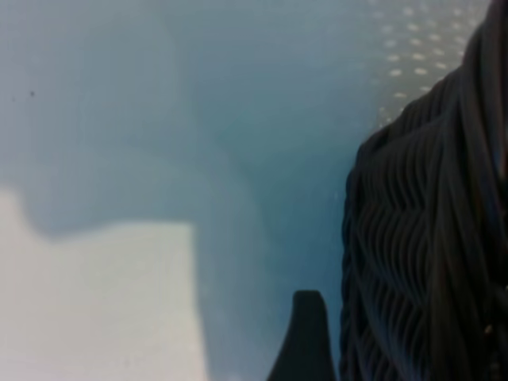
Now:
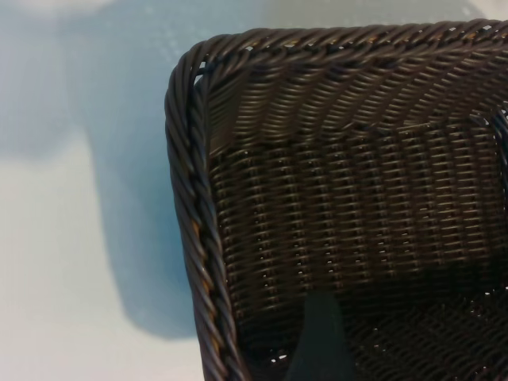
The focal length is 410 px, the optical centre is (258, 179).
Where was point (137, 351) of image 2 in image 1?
out of view
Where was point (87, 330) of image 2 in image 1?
out of view
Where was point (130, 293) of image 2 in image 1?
out of view
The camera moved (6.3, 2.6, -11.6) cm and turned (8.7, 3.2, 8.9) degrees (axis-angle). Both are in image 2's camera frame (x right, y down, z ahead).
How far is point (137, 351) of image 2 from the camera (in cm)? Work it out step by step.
In image 1: out of view, so can't triangulate
Estimated depth ≈ 17.4 cm
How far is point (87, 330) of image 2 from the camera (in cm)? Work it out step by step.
In image 1: out of view, so can't triangulate
Estimated depth ≈ 16.9 cm
